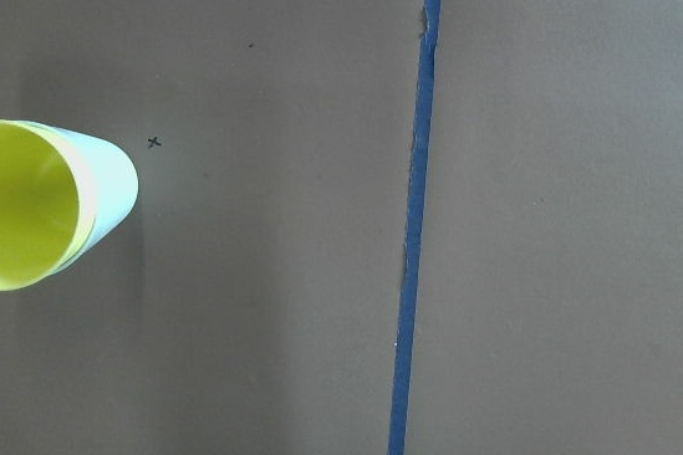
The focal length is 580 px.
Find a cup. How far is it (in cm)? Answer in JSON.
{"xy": [36, 190], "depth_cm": 34.5}
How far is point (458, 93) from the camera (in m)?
0.355
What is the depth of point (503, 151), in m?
0.358
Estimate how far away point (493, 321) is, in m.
0.363
